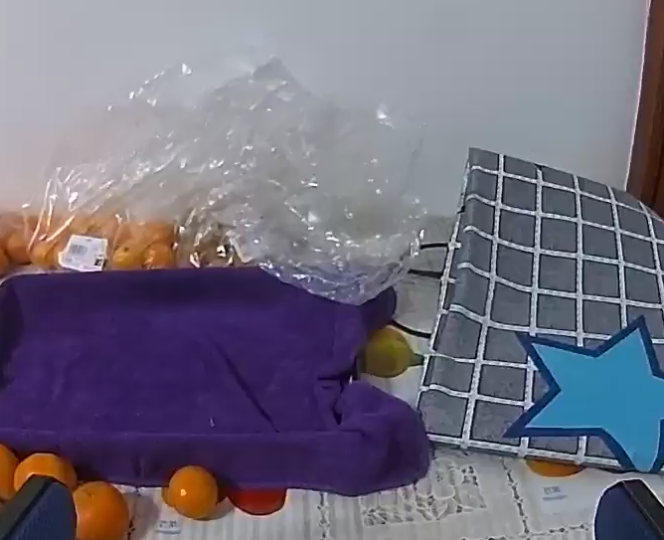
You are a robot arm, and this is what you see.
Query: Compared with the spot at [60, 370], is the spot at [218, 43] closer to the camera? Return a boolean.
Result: false
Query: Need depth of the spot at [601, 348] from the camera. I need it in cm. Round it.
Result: 45cm
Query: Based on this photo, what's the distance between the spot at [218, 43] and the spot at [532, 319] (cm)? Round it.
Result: 43cm
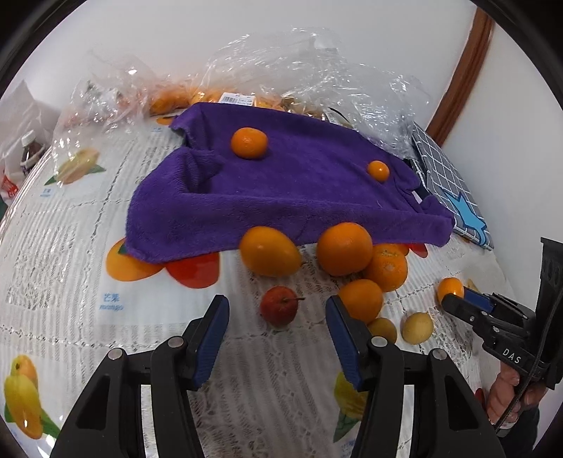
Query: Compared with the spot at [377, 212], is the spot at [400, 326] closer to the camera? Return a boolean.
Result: true
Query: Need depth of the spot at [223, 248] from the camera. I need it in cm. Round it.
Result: 15cm
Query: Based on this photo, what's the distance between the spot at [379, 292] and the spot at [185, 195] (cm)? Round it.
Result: 14cm
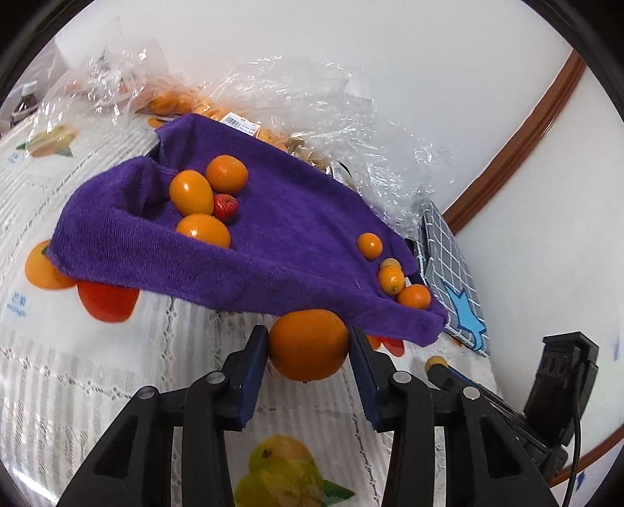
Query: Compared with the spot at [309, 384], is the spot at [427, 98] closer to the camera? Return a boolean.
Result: false
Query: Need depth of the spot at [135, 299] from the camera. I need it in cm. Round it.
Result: 11cm
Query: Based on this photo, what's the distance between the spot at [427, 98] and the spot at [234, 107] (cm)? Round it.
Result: 42cm
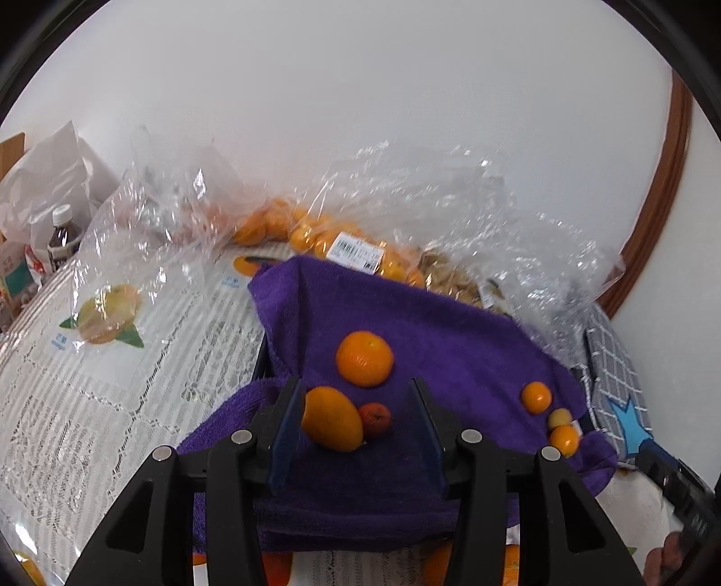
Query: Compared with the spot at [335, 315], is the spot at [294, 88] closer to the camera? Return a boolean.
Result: false
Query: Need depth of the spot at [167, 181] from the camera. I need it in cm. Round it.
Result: 20cm
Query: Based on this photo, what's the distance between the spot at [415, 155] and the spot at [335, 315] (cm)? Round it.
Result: 22cm
